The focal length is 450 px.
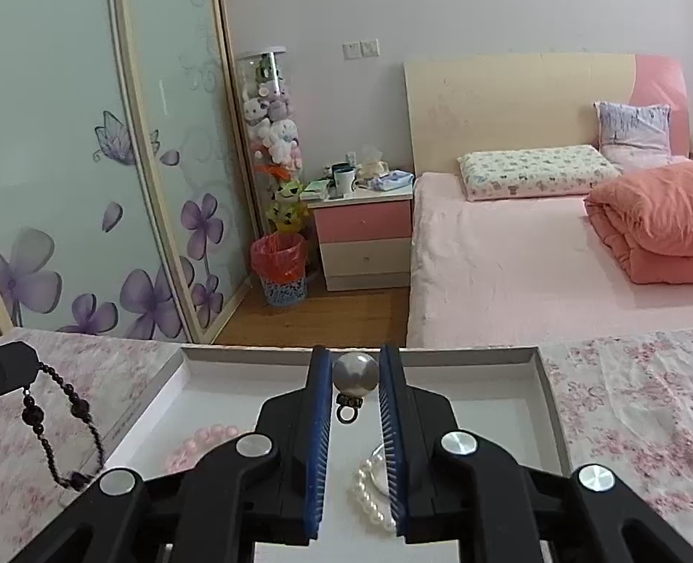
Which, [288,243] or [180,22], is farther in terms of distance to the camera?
[288,243]

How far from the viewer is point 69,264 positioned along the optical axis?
114.0 cm

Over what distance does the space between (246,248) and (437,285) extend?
1381mm

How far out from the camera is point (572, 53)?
175.8 cm

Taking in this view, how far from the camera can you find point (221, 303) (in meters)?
2.035

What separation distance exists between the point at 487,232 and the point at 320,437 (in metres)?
1.439

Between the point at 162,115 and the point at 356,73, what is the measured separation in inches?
38.73

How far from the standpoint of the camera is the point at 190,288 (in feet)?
5.827

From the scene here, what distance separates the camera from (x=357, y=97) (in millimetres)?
2093

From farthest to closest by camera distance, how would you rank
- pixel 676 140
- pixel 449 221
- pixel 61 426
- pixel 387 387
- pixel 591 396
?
1. pixel 676 140
2. pixel 449 221
3. pixel 61 426
4. pixel 591 396
5. pixel 387 387

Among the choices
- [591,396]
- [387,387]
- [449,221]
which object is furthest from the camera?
[449,221]

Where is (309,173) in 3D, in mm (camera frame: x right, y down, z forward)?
(-194, -561, 2301)

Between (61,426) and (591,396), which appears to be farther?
(61,426)

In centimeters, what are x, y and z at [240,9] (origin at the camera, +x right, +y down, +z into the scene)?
(-56.3, -139.6, 196.6)

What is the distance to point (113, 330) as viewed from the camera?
1.324 meters

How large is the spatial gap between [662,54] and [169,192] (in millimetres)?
2472

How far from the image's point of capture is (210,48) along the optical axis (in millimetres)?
1900

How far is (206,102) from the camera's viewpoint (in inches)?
74.77

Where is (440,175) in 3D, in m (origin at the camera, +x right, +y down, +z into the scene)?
(0.443, -0.496, 2.038)

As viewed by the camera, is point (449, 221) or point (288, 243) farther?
point (288, 243)

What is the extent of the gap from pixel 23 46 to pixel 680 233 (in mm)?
1798

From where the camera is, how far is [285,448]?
0.078 metres

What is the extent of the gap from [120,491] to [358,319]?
1.867m
